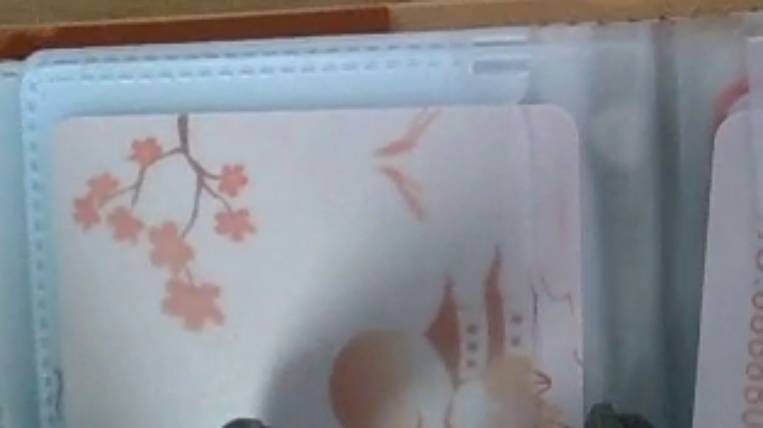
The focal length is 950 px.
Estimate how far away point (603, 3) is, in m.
0.094
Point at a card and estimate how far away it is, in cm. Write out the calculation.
Position in the image: (348, 276)
Edges: (61, 423), (578, 413)
Size in pixels = sqrt((578 - 61)^2 + (423 - 413)^2) = 517 px
Physical size: about 5.4 cm
Distance from the camera = focal length * physical size / size in pixels = 950 * 5.4 / 517 = 9.9 cm
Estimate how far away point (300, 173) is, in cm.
9.4
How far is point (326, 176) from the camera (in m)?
0.094
